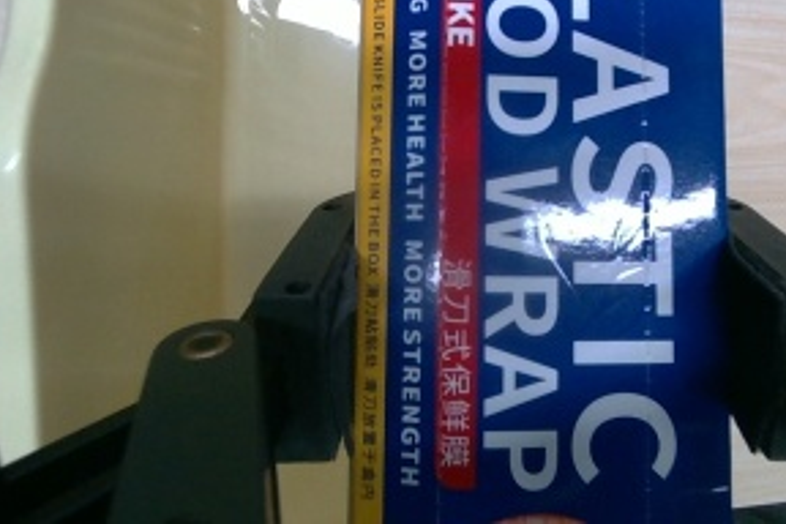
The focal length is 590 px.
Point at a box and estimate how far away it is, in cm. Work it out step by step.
Position in the image: (541, 416)
Opposite edges: (358, 196), (724, 196)
Apparent size = 724 - 358 = 366 px
Real size ≈ 5.4 cm
Distance from the camera = focal length * real size / apparent size = 590 * 5.4 / 366 = 8.7 cm
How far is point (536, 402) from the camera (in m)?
0.08
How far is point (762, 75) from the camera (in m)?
0.32
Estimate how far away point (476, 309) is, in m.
0.08
